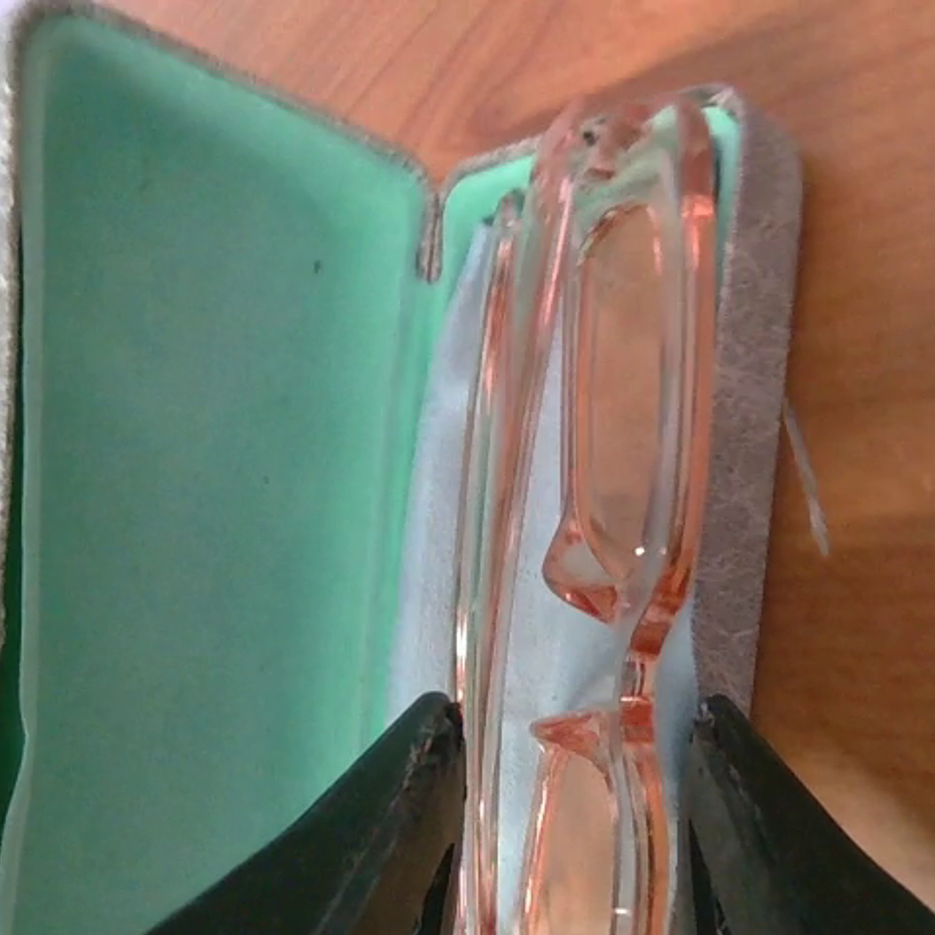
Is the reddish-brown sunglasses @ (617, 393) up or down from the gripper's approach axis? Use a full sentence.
In the gripper's own frame, pointing straight at the reddish-brown sunglasses @ (617, 393) requires the gripper to move up.
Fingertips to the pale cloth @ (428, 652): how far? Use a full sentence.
The separation between the fingertips and the pale cloth @ (428, 652) measures 3.8 cm.
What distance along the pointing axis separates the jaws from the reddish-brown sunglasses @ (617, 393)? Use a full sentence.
Moving straight along its axis, the tool tip reaches the level of the reddish-brown sunglasses @ (617, 393) after 2.8 cm.
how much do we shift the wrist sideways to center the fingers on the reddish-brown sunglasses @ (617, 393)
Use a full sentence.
The left/right displacement of the reddish-brown sunglasses @ (617, 393) relative to the tool tip is 0.5 cm right.
